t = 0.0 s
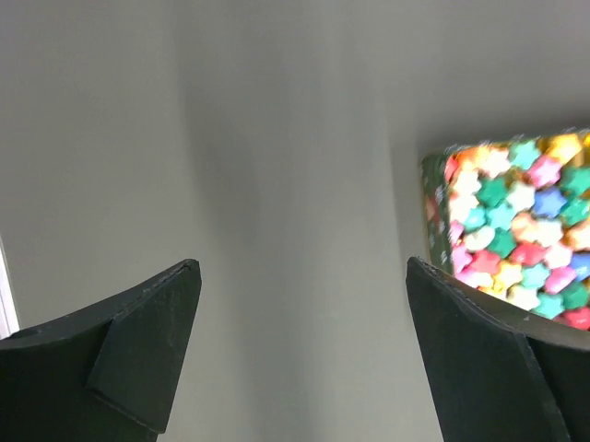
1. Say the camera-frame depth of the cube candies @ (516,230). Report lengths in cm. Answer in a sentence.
It's roughly 28 centimeters from the lens.
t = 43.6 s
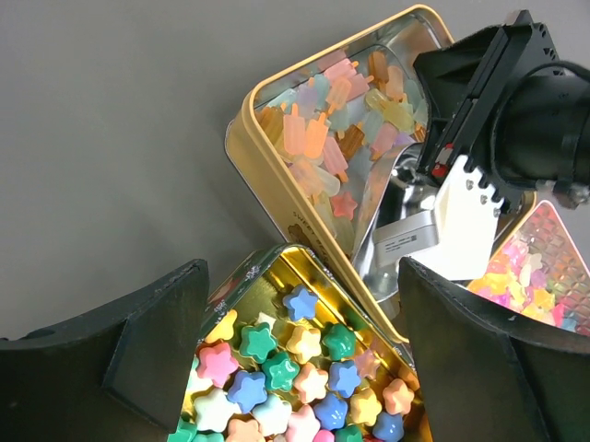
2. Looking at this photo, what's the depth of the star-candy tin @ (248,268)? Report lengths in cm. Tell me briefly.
Roughly 21 centimeters from the viewpoint.
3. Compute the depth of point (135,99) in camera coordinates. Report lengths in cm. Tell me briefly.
Maybe 22 centimeters.
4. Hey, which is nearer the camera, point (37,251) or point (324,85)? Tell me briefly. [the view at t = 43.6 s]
Looks like point (37,251).
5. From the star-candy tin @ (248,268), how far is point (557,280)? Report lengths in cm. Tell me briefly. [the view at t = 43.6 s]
Around 31 centimeters, point to point.
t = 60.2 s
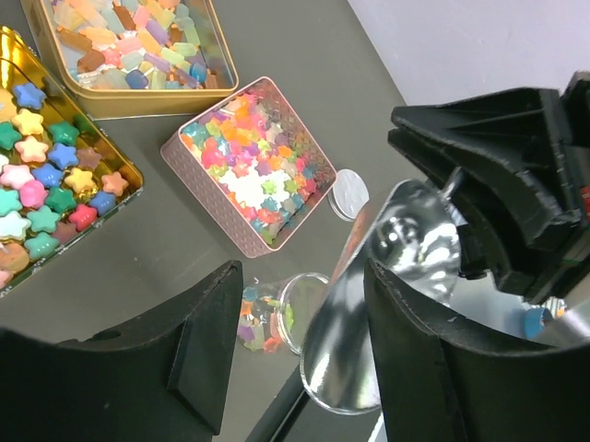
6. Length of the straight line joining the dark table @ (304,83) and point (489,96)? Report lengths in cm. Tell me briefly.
Close to 43 centimeters.
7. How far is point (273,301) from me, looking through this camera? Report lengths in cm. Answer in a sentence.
It's 44 centimeters away.
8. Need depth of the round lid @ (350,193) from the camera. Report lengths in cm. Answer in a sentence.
It's roughly 58 centimeters from the lens.
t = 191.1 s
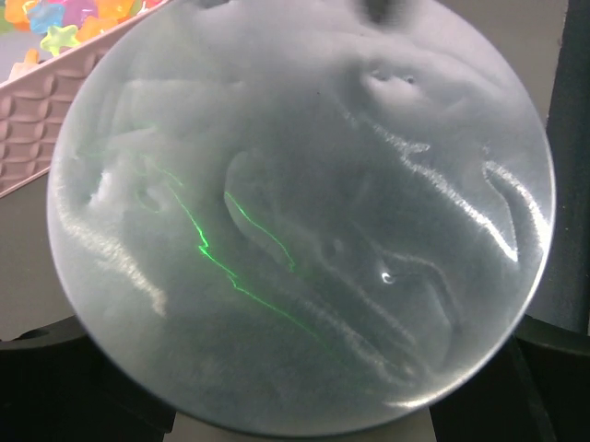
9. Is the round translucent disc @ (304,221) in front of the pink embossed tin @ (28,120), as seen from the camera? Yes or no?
Yes
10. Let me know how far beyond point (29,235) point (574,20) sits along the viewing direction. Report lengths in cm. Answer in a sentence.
The gap is 4 centimeters.
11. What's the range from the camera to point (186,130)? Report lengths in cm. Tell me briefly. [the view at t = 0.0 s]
About 30 centimeters.
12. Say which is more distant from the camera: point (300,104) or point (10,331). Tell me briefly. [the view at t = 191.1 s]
Point (10,331), I'd say.
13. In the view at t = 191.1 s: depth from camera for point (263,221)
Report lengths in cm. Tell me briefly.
Estimated at 6 centimeters.
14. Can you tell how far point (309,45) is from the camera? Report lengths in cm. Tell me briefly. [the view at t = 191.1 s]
Around 7 centimeters.
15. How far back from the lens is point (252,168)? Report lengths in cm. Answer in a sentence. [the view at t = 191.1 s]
Its depth is about 6 centimeters.
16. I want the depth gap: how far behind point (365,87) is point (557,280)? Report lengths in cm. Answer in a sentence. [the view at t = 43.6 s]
Depth difference is 6 centimeters.
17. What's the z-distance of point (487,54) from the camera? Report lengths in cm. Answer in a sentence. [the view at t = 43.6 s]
Point (487,54) sits about 20 centimeters away.
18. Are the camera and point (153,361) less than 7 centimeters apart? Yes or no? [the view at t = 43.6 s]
No
